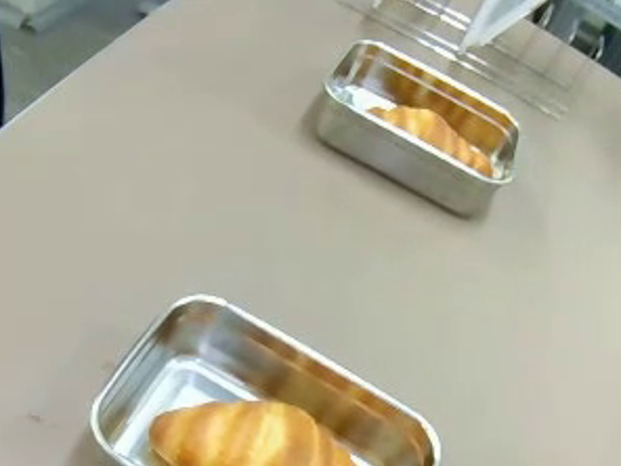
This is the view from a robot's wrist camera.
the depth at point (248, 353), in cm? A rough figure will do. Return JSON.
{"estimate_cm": 47}
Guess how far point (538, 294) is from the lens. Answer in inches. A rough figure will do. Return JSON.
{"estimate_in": 26}
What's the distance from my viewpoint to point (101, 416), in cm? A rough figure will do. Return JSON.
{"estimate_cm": 39}
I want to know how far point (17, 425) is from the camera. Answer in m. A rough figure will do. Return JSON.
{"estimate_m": 0.41}
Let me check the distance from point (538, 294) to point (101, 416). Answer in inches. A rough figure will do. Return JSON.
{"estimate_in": 16}
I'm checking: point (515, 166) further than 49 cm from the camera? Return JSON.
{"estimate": true}
